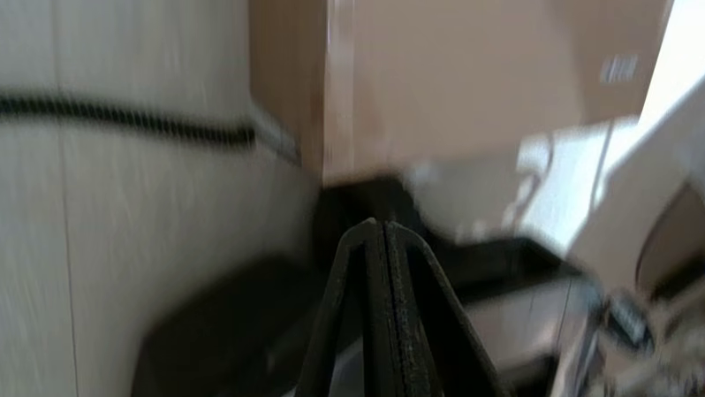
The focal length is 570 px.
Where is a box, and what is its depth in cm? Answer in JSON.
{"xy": [443, 48], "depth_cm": 42.1}
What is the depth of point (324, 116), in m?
0.41
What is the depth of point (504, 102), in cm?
47.3
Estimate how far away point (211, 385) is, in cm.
51.6
